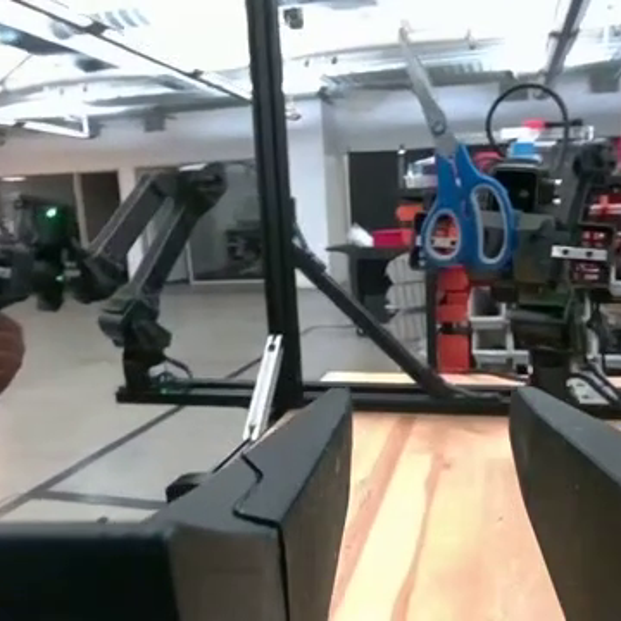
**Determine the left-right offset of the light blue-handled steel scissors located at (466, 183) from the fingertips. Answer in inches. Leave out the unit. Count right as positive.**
2.5

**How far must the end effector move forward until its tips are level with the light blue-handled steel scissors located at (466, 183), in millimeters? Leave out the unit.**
372

